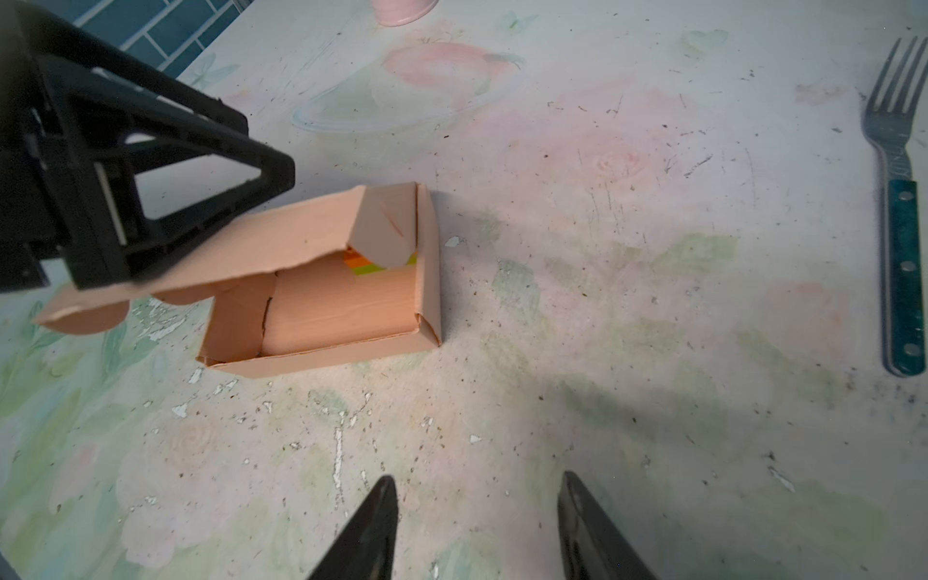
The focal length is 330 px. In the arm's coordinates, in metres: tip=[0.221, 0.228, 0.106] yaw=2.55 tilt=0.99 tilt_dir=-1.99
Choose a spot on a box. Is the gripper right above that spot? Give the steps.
Box: pixel (288, 303)
Going straight down, the gripper lands at: (513, 493)
Offset right in the image ≈ -0.175 m
Offset up in the image ≈ 0.127 m
Image right, in the arm's axes = (cos(yaw), sin(yaw)) = (cos(2.55), sin(2.55)) = (-0.830, 0.558)
Image up, in the arm's axes = (-sin(yaw), cos(yaw)) = (-0.558, -0.830)
Move = offset right × image right + offset up × image up = -0.175 × (-0.830, 0.558) + 0.127 × (-0.558, -0.830) = (0.074, -0.203) m
Target = tip + move = (0.221, 0.228) + (0.074, -0.203) = (0.295, 0.025) m
Distance to move = √(0.074² + (-0.203)²) = 0.216 m
Lined up (within 0.02 m)? 0.216 ≥ 0.02, so no
